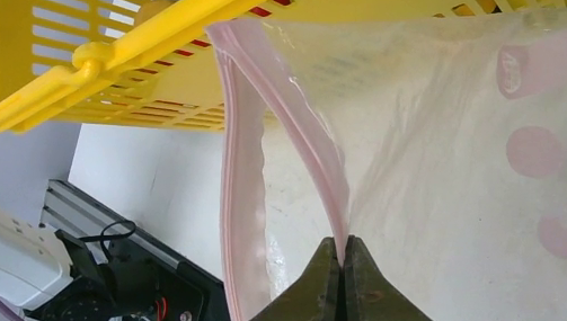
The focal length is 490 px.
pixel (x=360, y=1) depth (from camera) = 0.256 metres
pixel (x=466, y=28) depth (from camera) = 0.285 metres
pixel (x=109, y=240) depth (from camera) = 0.661 metres
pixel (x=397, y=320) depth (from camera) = 0.080 metres
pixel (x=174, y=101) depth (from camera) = 0.378 metres
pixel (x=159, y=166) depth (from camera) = 0.633 metres
